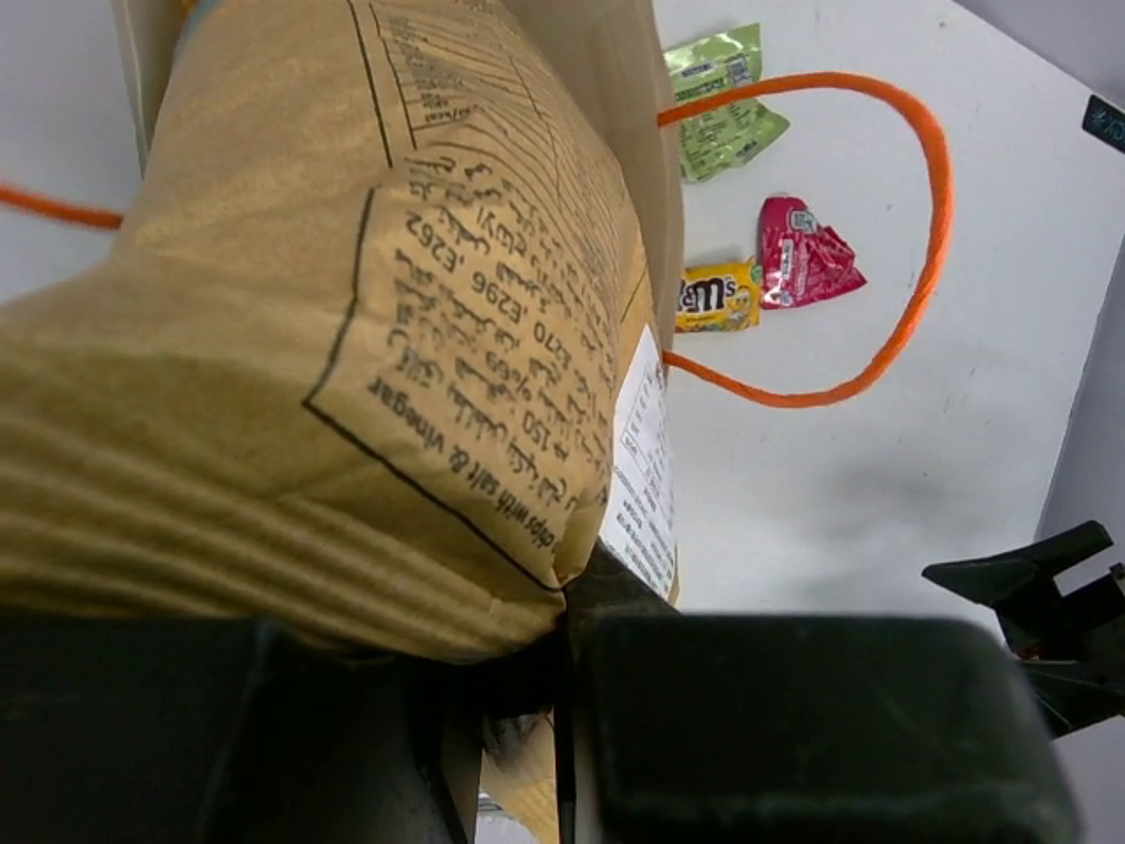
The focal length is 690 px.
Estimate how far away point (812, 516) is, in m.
0.623
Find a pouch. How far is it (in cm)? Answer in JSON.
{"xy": [334, 350], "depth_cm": 5.5}
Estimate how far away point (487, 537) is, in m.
0.068
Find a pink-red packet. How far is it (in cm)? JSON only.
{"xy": [805, 255], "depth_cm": 54.7}
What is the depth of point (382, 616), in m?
0.064
